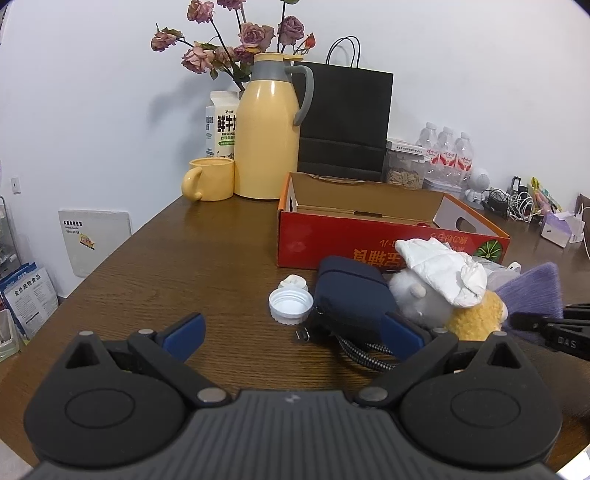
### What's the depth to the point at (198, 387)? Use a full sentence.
Along the camera's viewing axis, the point at (198, 387) is 6.2 cm out.

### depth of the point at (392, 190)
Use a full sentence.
Along the camera's viewing axis, the point at (392, 190) is 50.4 cm out.

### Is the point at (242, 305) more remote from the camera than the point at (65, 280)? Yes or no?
No.

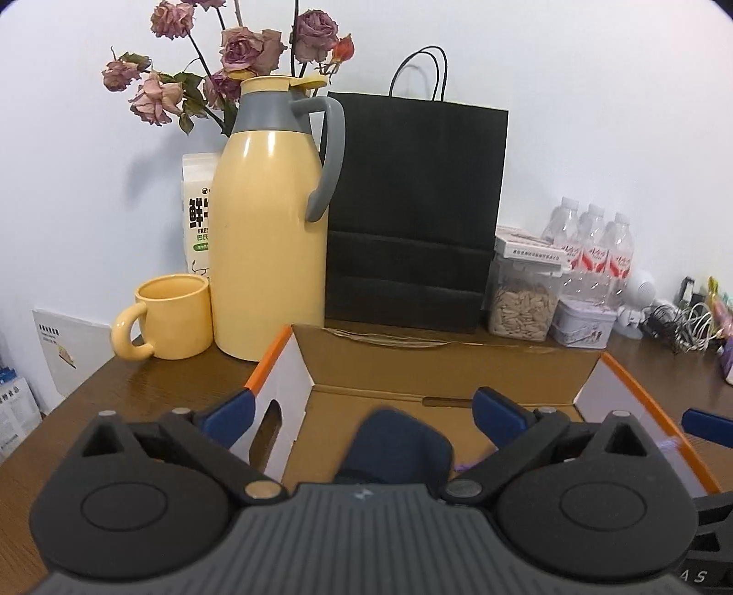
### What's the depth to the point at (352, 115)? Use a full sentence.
Along the camera's viewing axis, the point at (352, 115) is 41.3 cm out.

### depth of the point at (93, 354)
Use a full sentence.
Along the camera's viewing axis, the point at (93, 354) is 72.5 cm out.

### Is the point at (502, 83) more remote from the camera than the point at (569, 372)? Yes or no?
Yes.

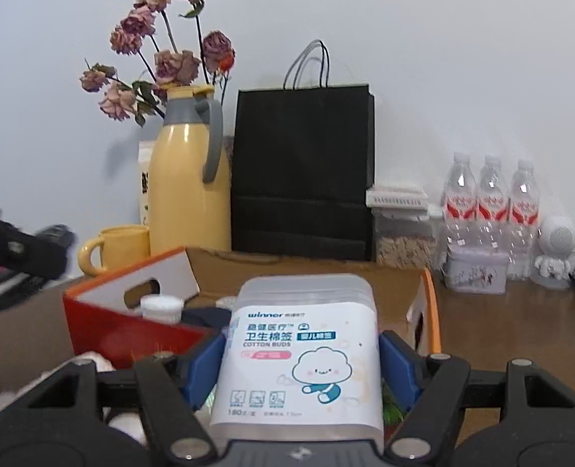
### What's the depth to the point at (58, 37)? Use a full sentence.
Along the camera's viewing axis, the point at (58, 37) is 93.6 cm out.

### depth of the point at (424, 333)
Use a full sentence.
Along the camera's viewing axis, the point at (424, 333) is 29.7 cm out.

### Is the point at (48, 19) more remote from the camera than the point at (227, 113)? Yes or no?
Yes.

